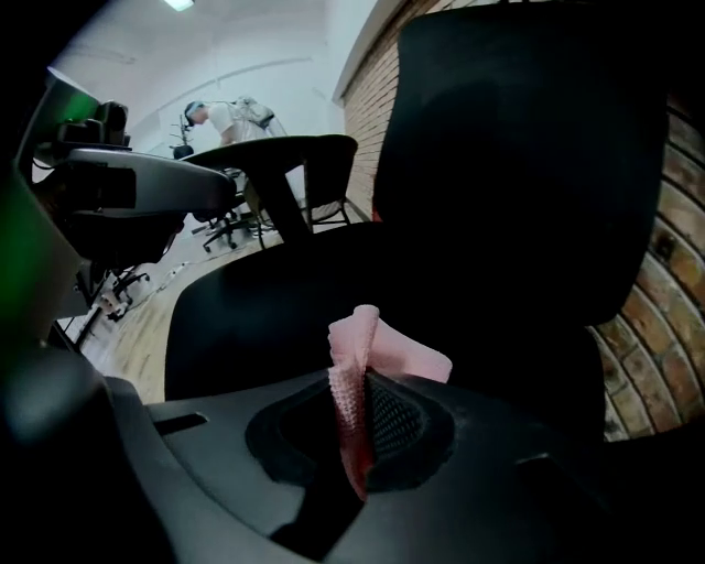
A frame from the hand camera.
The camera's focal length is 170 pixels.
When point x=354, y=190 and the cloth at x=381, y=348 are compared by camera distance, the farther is point x=354, y=190.
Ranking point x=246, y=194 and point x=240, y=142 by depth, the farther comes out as point x=246, y=194.
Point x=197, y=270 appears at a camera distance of 121.2 centimetres.
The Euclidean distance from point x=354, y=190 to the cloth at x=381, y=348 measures 215.4 centimetres.
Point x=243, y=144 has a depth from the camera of 17.1 centimetres.
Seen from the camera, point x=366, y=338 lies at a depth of 11.4 centimetres.
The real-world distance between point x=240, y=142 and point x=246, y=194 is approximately 46.2 centimetres.
